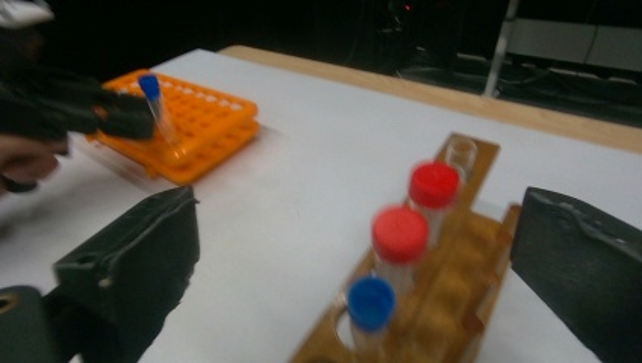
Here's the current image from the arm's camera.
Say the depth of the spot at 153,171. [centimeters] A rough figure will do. about 35cm
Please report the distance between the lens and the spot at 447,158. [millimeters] about 198mm
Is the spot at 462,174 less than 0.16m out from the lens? no
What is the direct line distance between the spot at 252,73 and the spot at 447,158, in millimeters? about 458mm
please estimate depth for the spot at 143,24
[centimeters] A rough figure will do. about 110cm
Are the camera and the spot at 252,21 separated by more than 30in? yes
